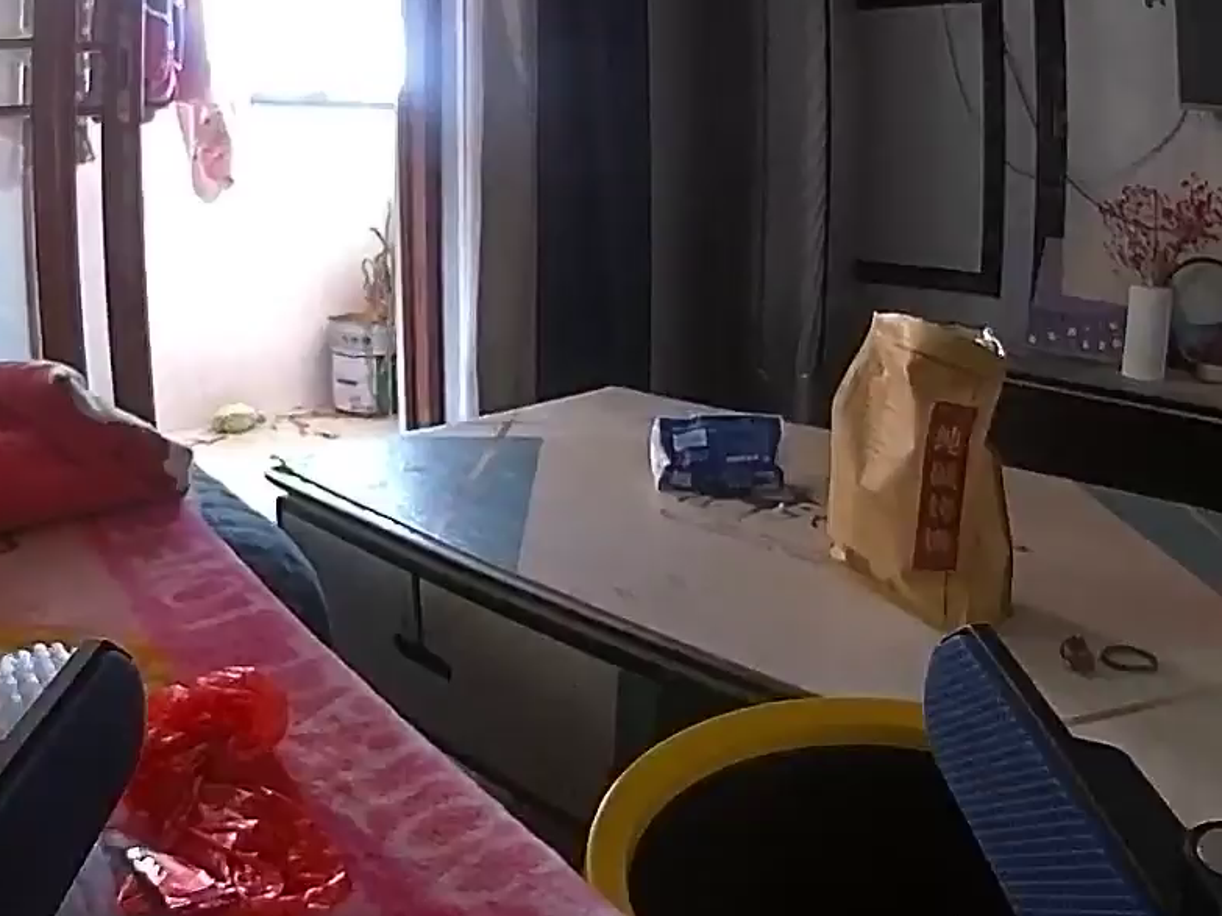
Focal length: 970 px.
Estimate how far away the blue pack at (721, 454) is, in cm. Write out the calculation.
Real span: about 15.4 cm
Opposite edges: (651, 454), (777, 454)
Apparent span = 777 - 651 = 126 px
Depth = focal length * real span / apparent span = 970 * 15.4 / 126 = 118.6 cm
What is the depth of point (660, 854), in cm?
42.8
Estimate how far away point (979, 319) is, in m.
2.27
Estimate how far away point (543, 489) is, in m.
1.16
